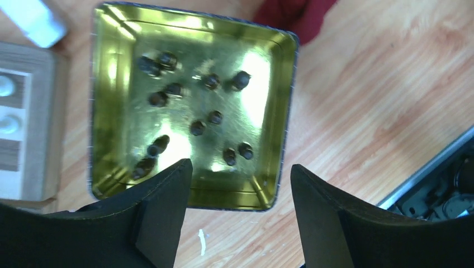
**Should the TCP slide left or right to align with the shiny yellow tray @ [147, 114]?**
left

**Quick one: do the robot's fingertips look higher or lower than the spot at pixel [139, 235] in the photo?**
higher

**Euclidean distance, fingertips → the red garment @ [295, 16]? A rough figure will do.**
~17 cm

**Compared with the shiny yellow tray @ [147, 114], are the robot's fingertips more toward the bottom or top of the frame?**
bottom

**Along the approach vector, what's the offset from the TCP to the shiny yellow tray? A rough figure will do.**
~10 cm

